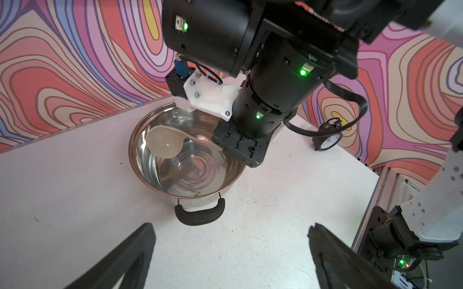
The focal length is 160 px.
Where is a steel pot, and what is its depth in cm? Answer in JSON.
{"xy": [192, 178], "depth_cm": 43.4}
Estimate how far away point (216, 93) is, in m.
0.20
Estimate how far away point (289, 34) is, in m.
0.10
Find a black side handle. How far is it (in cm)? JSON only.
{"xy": [203, 217], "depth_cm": 26.2}
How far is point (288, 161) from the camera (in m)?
0.53
